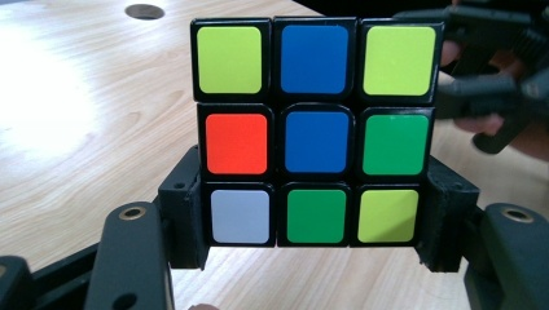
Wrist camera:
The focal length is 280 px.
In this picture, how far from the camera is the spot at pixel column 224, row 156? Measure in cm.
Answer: 7.7
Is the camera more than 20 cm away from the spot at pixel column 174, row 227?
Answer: No.
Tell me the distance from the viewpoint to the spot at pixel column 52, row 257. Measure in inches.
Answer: 6.3
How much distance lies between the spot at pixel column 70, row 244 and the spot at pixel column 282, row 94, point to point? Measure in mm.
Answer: 169
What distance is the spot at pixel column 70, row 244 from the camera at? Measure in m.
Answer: 0.165
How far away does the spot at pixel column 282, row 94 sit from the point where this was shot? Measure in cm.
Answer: 7.3
